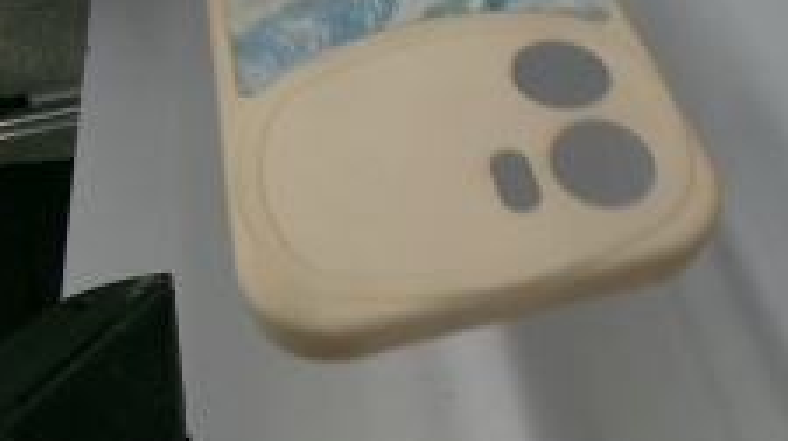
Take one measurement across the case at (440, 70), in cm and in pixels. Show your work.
Actual size ≈ 7.7 cm
Edge pixels: (219, 96), (643, 48)
Apparent size = sqrt((643 - 219)^2 + (96 - 48)^2) = 427 px
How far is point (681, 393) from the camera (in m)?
0.24
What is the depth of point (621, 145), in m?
0.13
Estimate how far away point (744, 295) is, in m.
0.25
